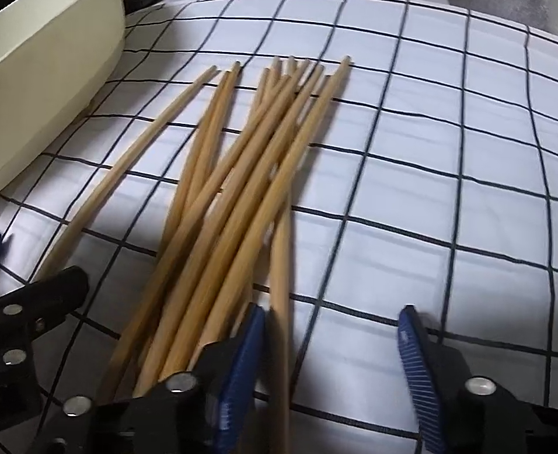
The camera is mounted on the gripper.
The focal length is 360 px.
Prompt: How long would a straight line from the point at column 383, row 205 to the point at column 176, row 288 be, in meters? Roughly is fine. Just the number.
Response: 0.09

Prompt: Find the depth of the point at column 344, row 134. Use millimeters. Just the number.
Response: 177

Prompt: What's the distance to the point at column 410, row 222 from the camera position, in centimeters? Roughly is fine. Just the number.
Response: 15

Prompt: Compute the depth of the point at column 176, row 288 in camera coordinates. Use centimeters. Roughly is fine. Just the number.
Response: 13

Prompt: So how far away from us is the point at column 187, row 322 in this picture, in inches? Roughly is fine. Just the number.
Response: 5

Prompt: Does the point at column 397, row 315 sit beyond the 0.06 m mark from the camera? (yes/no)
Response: yes

